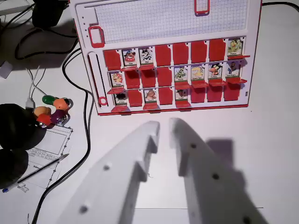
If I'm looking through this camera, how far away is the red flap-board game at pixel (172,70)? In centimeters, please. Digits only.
30.4
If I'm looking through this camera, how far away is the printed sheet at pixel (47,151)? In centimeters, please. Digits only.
33.8
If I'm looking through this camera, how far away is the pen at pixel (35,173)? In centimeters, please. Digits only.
32.4
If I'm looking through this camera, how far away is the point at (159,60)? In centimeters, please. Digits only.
29.8
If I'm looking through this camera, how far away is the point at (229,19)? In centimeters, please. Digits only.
26.7
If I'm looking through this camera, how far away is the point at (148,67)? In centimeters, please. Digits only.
29.2
